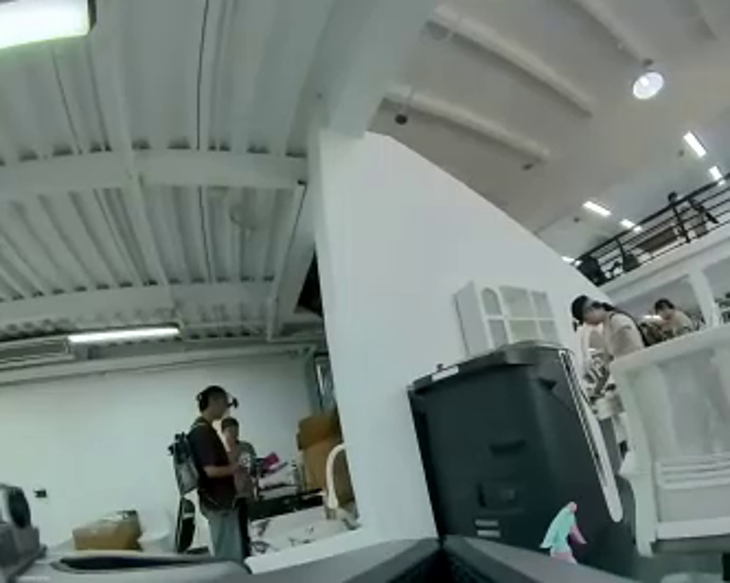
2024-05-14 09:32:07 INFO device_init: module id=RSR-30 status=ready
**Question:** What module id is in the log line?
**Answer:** The module id is RSR-30.

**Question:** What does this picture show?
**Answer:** It shows a tilted view of a white indoor workspace with a large dark bin, white furniture, several people and an upper level with a railing.

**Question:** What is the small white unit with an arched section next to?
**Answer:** It is next to the white wall, just behind the top of the big dark bin.

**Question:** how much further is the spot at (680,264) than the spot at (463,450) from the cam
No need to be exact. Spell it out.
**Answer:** eight feet

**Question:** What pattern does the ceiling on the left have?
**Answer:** Parallel ridges

